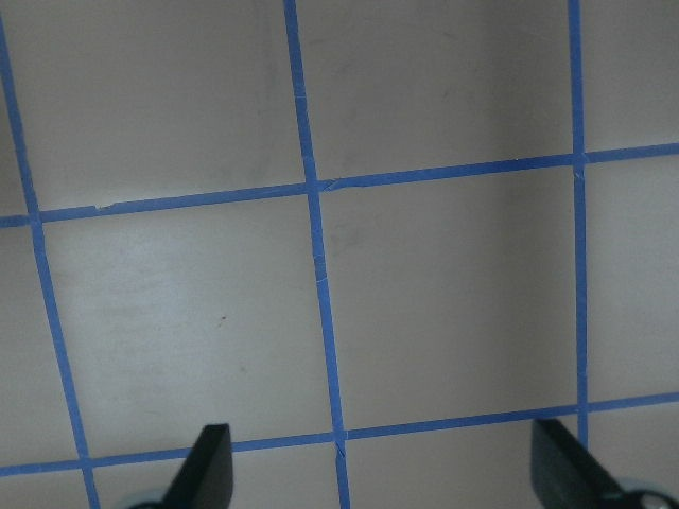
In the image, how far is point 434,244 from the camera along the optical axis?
0.448m

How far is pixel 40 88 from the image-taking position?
16.38 inches

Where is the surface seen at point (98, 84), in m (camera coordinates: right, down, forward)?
(-0.206, -0.144, 0.417)

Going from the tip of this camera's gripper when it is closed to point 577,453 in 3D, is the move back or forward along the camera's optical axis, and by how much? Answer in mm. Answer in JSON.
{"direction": "back", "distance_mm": 38}

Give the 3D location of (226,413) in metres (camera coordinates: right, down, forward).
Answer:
(-0.110, 0.151, 0.470)

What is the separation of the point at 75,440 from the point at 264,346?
0.205 metres

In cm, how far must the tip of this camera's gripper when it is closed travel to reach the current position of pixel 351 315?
29.7

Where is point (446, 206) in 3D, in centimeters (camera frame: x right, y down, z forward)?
(9.3, -4.3, 44.2)

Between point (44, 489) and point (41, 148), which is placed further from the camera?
point (44, 489)

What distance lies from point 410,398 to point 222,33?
14.47 inches

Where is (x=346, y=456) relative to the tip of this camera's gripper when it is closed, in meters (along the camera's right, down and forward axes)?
(-0.007, 0.140, 0.321)

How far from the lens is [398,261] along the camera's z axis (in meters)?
0.450

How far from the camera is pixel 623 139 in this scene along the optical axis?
436 mm

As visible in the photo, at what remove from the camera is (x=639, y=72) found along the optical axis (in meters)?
0.427

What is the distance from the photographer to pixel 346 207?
0.440 meters

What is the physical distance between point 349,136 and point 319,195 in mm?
58

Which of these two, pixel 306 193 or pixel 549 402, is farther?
pixel 549 402

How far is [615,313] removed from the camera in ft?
1.520

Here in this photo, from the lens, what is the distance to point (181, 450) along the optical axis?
1.561ft

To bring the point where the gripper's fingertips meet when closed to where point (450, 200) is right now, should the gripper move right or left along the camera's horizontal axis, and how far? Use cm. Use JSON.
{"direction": "right", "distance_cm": 8.5}

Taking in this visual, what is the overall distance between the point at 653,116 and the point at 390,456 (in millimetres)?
395

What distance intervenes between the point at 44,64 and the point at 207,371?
0.302m

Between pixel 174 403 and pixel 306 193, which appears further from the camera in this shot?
pixel 174 403

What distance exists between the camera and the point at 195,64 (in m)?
0.416

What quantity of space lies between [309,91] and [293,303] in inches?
7.41
